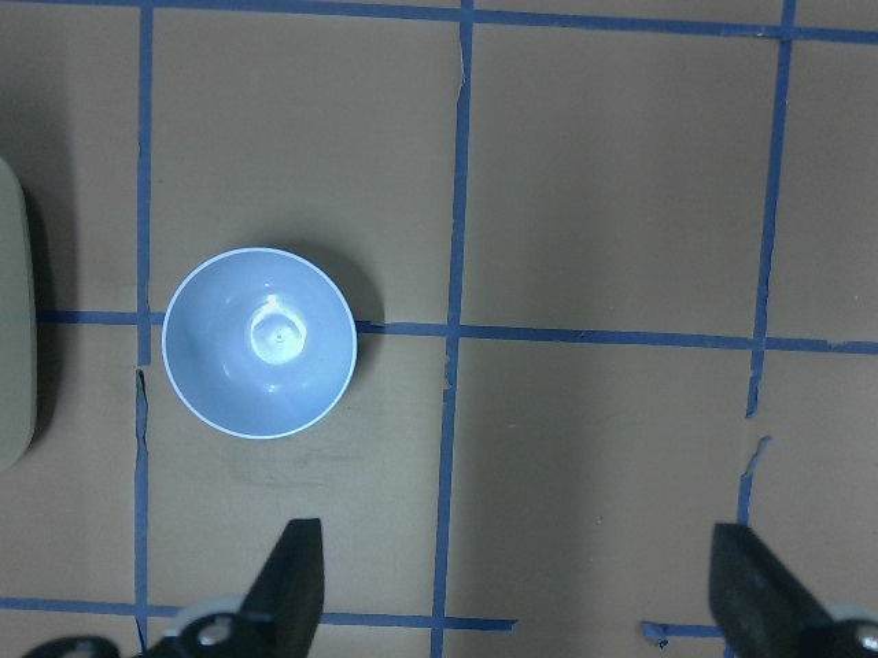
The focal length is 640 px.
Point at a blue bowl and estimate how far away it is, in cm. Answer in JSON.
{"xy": [257, 332], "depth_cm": 50.0}
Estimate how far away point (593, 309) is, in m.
0.50
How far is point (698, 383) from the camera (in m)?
0.51
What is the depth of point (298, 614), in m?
0.13
